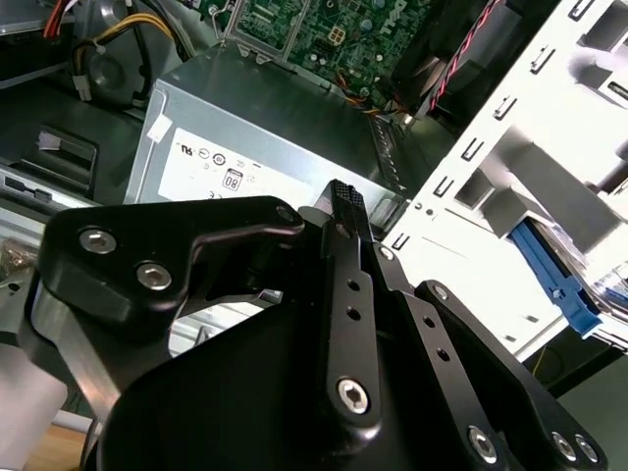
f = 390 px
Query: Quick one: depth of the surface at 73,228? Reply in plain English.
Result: 7 centimeters or so.
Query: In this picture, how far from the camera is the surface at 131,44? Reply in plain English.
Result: 31 centimeters, roughly.
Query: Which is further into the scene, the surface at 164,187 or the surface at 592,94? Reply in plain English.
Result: The surface at 592,94 lies farther out.
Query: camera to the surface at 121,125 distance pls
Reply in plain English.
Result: The depth is 33 centimeters.
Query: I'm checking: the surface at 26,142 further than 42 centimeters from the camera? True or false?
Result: false
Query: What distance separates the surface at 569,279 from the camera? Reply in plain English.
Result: The depth is 28 centimeters.
